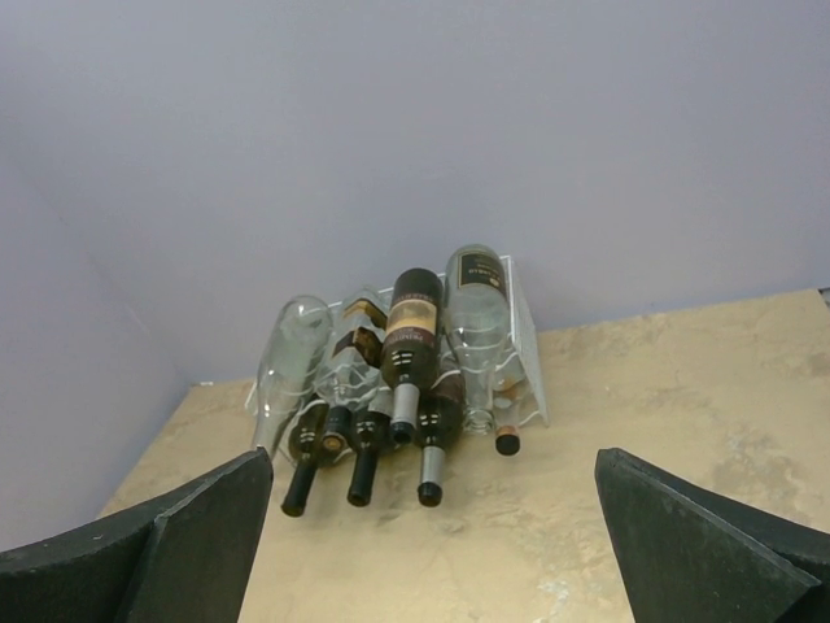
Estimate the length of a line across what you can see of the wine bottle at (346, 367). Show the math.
Actual span ≈ 7.2 cm
Edge pixels: (324, 359), (379, 379)
Span in the image = √((379 - 324)² + (379 - 359)²) = 59 px
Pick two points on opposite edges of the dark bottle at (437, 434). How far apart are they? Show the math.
Actual span ≈ 18.5 cm
Edge pixels: (428, 504), (450, 349)
Span in the image = √((450 - 428)² + (504 - 349)²) = 157 px
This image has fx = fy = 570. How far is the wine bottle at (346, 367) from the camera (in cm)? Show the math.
Depth = focal length · actual span / span in the image = 570 · 7.2 / 59 = 69.6 cm
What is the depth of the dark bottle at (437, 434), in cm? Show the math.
Depth = focal length · actual span / span in the image = 570 · 18.5 / 157 = 67.2 cm
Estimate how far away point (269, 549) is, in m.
0.73
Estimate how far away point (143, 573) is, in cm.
8.1
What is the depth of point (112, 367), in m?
1.01
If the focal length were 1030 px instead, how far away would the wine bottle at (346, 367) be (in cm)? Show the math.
Depth = focal length · actual span / span in the image = 1030 · 7.2 / 59 = 125.7 cm
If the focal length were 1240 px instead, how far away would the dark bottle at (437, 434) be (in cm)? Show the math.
Depth = focal length · actual span / span in the image = 1240 · 18.5 / 157 = 146.1 cm
